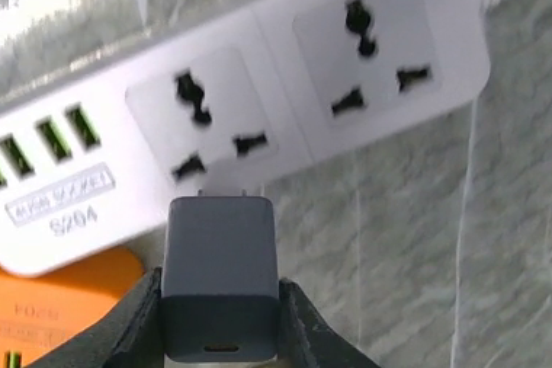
[request] Using the usual image convention with the origin at the top-left corner, which has a smaller row index: the white power strip or the dark grey plug adapter?
[reply] The white power strip.
[request] Suppose the photo is turned upside down. Does the dark grey plug adapter end up nearer the top than the white power strip?
[reply] Yes.
